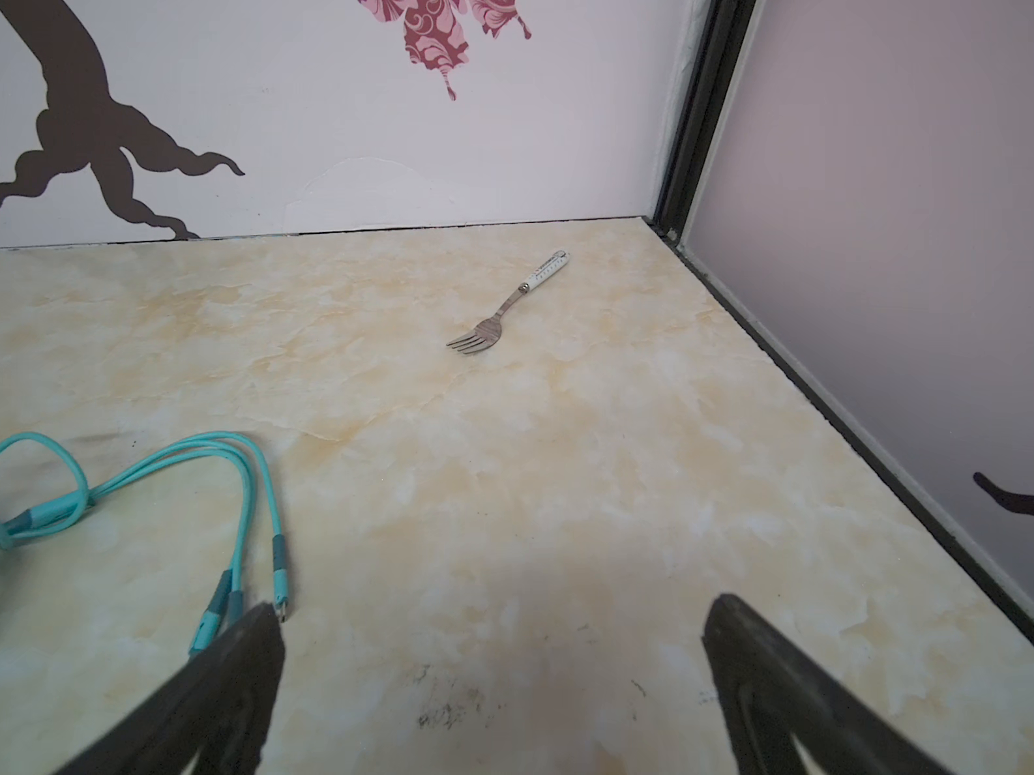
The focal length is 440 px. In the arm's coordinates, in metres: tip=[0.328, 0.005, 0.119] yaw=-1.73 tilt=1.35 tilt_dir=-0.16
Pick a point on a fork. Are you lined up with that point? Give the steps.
Fork: pixel (496, 324)
Going straight down, the gripper lands at: (487, 757)
Error right in the picture ~ 0.006 m
Error up in the picture ~ 0.251 m
Picture right, in the arm's axes = (cos(yaw), sin(yaw)) = (cos(-1.73), sin(-1.73)) = (-0.159, -0.987)
Picture up, in the arm's axes = (-sin(yaw), cos(yaw)) = (0.987, -0.159)
Move = error right * picture right + error up * picture up = 0.006 * (-0.159, -0.987) + 0.251 * (0.987, -0.159) = (0.247, -0.046) m
New position = tip + move = (0.328, 0.005) + (0.247, -0.046) = (0.575, -0.041) m
Distance to move = sqrt(0.247**2 + (-0.046)**2) = 0.251 m
Lined up (within 0.02 m)? 0.251 >= 0.02, so no
